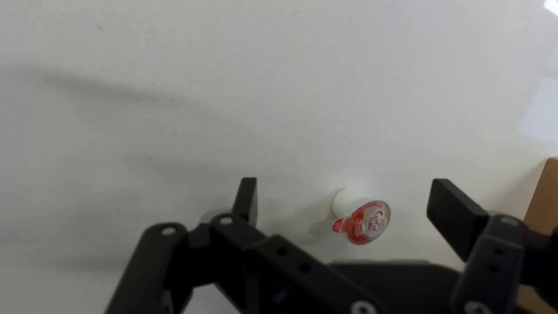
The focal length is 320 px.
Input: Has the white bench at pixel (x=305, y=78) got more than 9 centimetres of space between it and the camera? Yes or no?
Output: Yes.
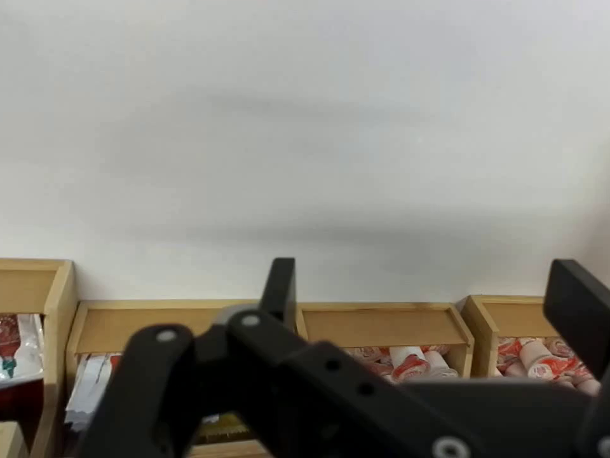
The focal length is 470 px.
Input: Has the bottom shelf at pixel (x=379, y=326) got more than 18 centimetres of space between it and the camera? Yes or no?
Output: Yes.
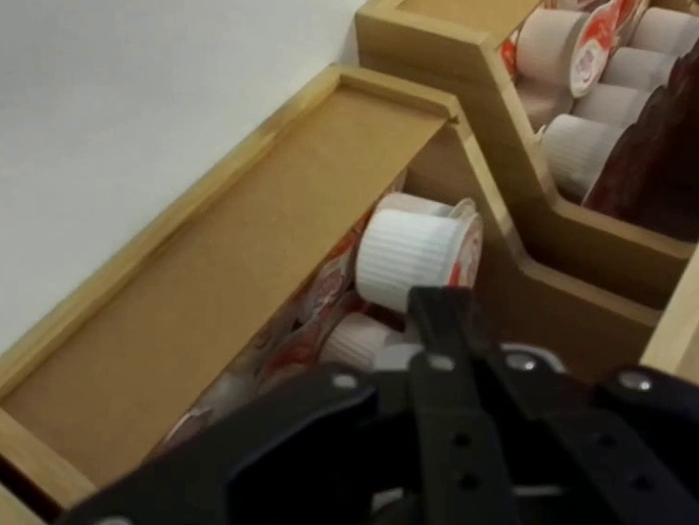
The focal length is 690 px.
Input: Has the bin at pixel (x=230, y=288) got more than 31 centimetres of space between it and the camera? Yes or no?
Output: No.
